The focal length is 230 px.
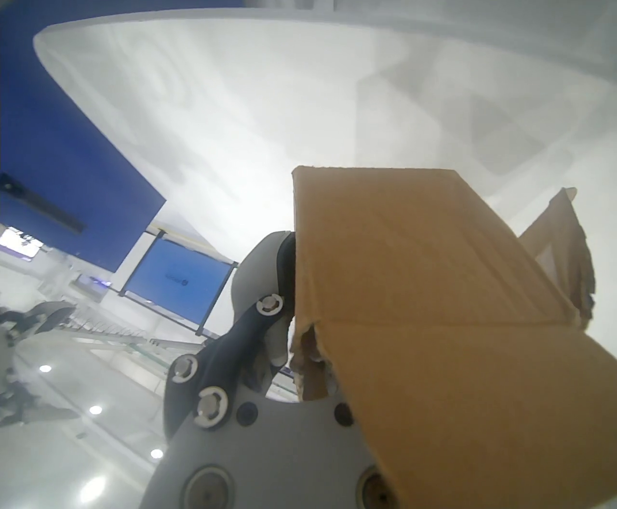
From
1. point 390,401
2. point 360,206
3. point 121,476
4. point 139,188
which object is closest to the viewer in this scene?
point 390,401

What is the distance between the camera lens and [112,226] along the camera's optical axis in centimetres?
46.0

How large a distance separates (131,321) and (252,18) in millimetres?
6229

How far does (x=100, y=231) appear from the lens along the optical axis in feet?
1.431

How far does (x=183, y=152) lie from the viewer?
0.926ft

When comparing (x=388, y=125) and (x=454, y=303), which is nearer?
(x=454, y=303)

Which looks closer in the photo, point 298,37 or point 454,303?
point 454,303

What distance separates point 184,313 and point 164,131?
3.370 meters

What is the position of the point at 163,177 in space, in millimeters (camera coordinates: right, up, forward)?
(-225, 126, 372)

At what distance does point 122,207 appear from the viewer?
18.30 inches

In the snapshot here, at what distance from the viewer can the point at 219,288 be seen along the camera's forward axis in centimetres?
331.4

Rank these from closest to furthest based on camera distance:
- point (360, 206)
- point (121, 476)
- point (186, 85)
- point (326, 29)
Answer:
1. point (360, 206)
2. point (326, 29)
3. point (186, 85)
4. point (121, 476)

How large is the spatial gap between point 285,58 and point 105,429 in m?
5.734

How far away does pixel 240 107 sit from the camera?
188 millimetres

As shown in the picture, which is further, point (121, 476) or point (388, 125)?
point (121, 476)

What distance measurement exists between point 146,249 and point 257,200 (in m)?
4.014

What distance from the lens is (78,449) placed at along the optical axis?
3.179m

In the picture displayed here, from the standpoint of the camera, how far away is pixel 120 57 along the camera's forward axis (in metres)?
0.183

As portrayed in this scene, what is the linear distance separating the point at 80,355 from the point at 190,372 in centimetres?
689.8

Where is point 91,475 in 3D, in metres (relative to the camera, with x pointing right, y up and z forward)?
(-3.064, -3.257, 2.959)

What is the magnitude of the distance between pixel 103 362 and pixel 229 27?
682.4cm

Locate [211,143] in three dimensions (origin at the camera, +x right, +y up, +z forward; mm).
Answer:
(-95, 120, 246)

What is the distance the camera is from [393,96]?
0.136 meters
